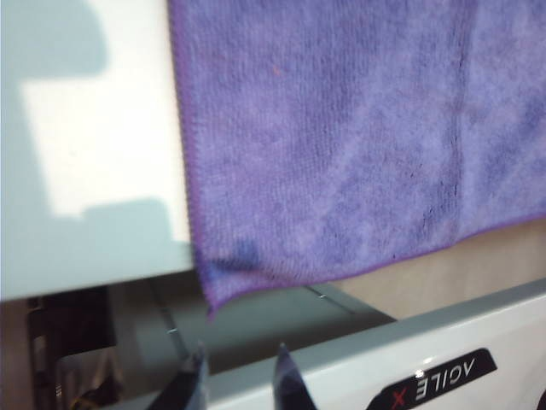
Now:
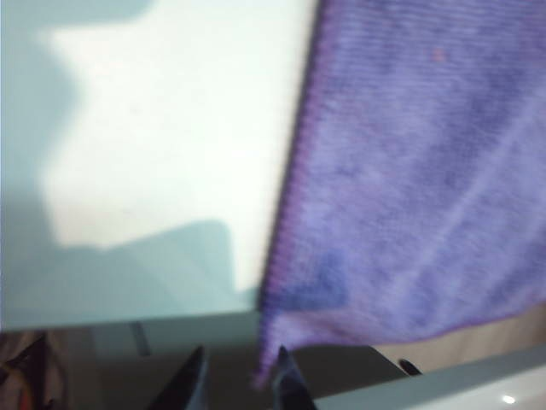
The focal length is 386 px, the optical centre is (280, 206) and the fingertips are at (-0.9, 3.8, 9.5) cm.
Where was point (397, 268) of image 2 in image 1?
[297, 221]
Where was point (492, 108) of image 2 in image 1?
[337, 93]
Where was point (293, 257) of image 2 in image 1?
[206, 224]
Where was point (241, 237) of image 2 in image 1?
[173, 211]
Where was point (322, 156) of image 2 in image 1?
[208, 155]
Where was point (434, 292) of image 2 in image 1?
[345, 236]
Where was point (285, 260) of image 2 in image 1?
[200, 227]
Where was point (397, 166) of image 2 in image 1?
[273, 149]
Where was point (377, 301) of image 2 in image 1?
[287, 247]
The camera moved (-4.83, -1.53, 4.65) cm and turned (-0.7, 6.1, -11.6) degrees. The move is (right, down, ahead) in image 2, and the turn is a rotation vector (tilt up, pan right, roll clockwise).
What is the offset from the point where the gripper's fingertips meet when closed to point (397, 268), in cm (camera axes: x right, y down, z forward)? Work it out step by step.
In image 1: (297, 221)
Lens distortion: small
Corrected for the turn = (297, 221) rotated by (0.7, -6.1, 11.6) degrees = (253, 215)
Shift in x = 253 - 397 = -144 px
Pixels from centre = 253 - 280 = -27 px
Depth = (focal length * move right - pixels from centre * move ahead) / shift = (386 * (-4.83) - (-27) * 4.65) / (-144) = (-1864.38 - (-125.55)) / (-144) = -1738.83 / (-144) = 12.1 cm
Right of the camera = (x - centre x) * depth / focal length = (397 - 280) * 12.1 / 386 = 3.7 cm
Down from the camera = (y - centre y) * depth / focal length = (268 - 206) * 12.1 / 386 = 1.9 cm
From the fingertips = (right, down, depth) - fingertips = (3.7, 1.9, 12.1) - (-0.9, 3.8, 9.5) = (4.6, -1.9, 2.6) cm
Between the fingers? no
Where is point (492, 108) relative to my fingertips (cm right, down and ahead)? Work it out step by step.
In image 1: (337, 93)
Lens distortion: small
Corrected for the turn = (337, 93) rotated by (0.7, -6.1, 11.6) degrees = (318, 99)
Shift in x = 318 - 492 = -174 px
Pixels from centre = 318 - 280 = 38 px
Depth = (focal length * move right - pixels from centre * move ahead) / shift = (386 * (-4.83) - 38 * 4.65) / (-174) = (-1864.38 - 176.7) / (-174) = -2041.08 / (-174) = 11.7 cm
Right of the camera = (x - centre x) * depth / focal length = (492 - 280) * 11.7 / 386 = 6.4 cm
Down from the camera = (y - centre y) * depth / focal length = (108 - 206) * 11.7 / 386 = -3.0 cm
From the fingertips = (right, down, depth) - fingertips = (6.4, -3.0, 11.7) - (-0.9, 3.8, 9.5) = (7.3, -6.8, 2.2) cm
Between the fingers? no
